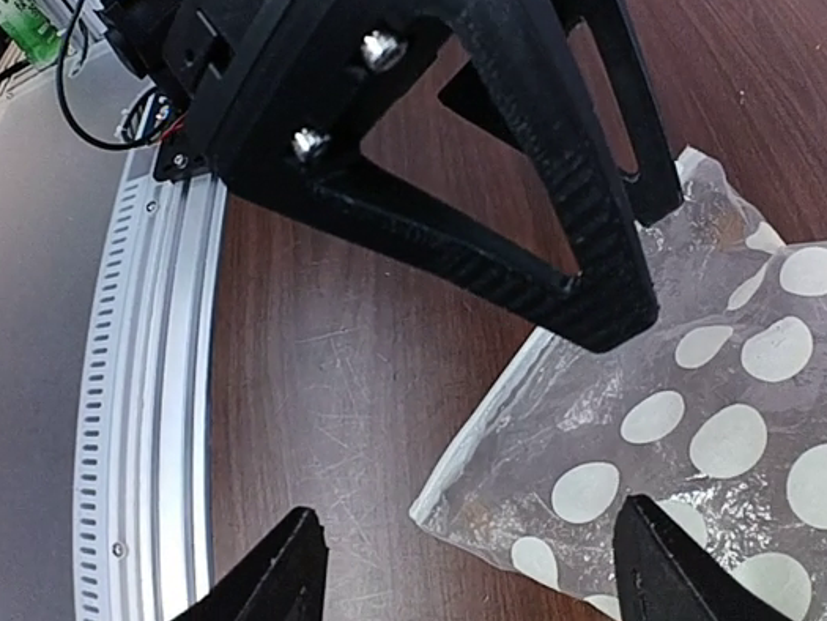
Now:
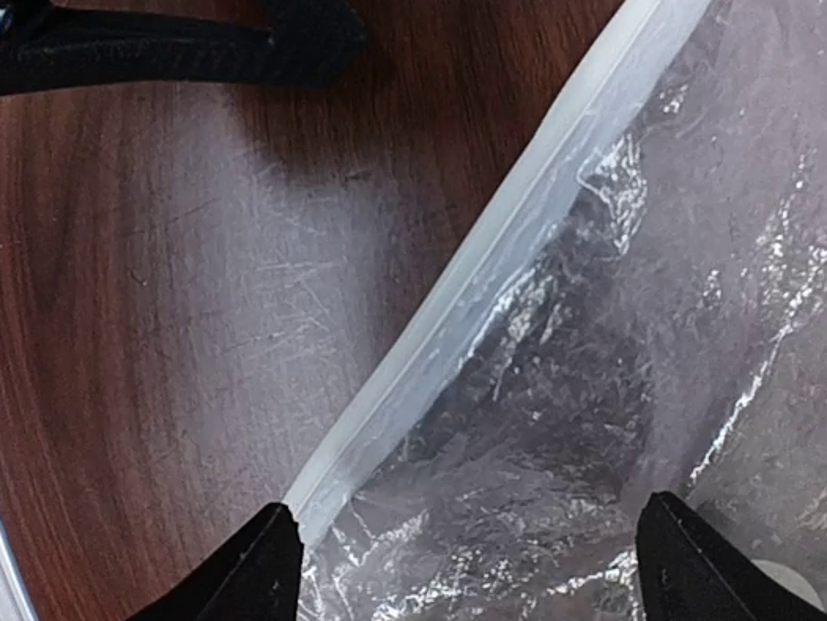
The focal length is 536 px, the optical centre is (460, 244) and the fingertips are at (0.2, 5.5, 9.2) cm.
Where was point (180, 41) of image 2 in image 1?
[480, 252]
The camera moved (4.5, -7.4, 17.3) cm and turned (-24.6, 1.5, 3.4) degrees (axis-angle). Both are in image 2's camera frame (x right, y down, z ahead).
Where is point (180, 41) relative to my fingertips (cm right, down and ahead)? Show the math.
Same point in image 1: (480, 252)
Lens distortion: too large to triangulate
Depth by eye ≈ 8.2 cm
Right of the camera ≈ -5.0 cm
Down from the camera ≈ -3.6 cm
Offset = (right, down, depth) - fingertips = (-5.0, -3.6, 8.2) - (0.2, 5.5, 9.2) = (-5.2, -9.1, -1.0) cm
Between the fingers? no
